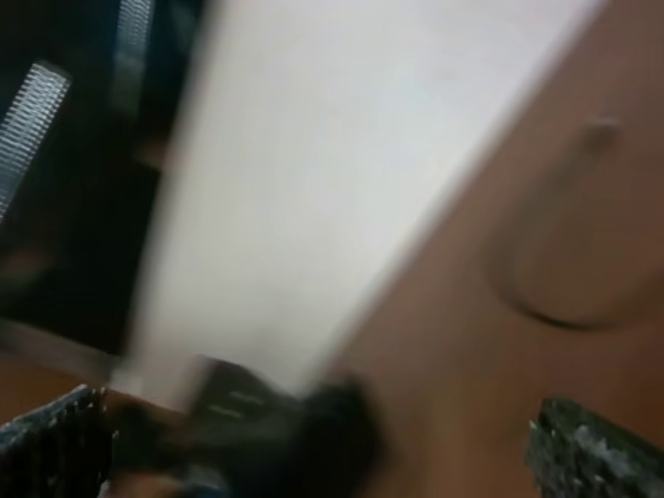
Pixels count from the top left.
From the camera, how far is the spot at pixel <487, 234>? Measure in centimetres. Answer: roughly 45.7 cm
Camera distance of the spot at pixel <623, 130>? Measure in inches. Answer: roughly 13.3 in
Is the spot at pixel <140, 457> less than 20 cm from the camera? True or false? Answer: false
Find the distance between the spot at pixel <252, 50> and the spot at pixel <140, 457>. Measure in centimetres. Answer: roughly 46.8 cm
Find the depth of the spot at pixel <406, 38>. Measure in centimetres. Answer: roughly 53.0 cm
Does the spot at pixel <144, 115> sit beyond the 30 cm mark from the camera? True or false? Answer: true
